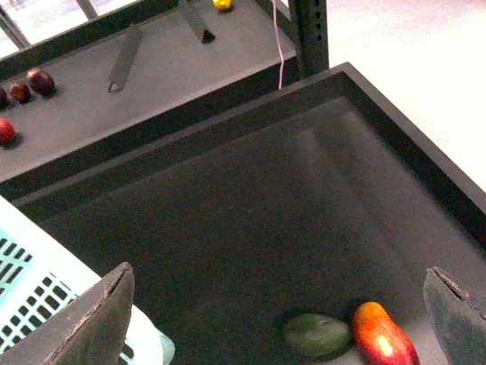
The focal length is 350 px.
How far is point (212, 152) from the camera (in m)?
0.847
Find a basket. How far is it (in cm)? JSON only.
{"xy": [10, 274], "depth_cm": 41.2}
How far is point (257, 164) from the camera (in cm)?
78.9
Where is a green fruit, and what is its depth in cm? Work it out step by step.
Location: (317, 334)
Edge pixels: (280, 331), (350, 341)
Span in pixels = √((350 − 280)² + (341 − 331)²) = 71 px
True span ≈ 10.1 cm
Depth = focal length × true span ÷ span in pixels = 350 × 10.1 ÷ 71 = 49.8 cm
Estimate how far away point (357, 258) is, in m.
0.601
